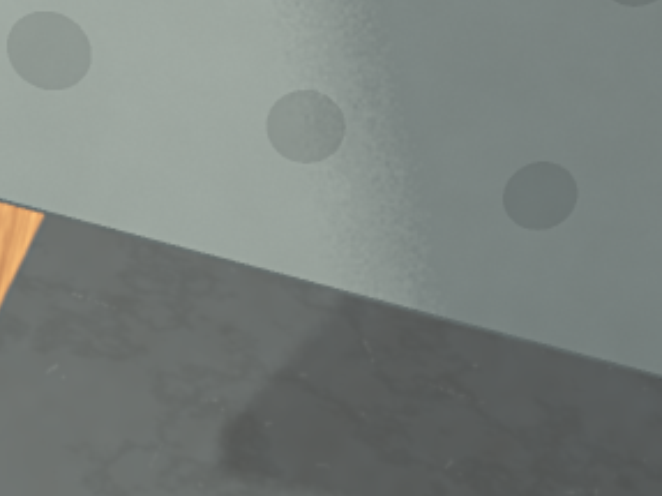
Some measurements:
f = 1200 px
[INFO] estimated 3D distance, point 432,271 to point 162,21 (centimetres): 7.2
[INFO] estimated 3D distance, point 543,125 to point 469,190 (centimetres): 1.9
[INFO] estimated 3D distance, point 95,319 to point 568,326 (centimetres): 62.5
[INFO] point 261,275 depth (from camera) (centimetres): 95.7
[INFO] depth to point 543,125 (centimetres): 22.5
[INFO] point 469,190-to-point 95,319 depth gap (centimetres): 60.2
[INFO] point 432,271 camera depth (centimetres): 24.0
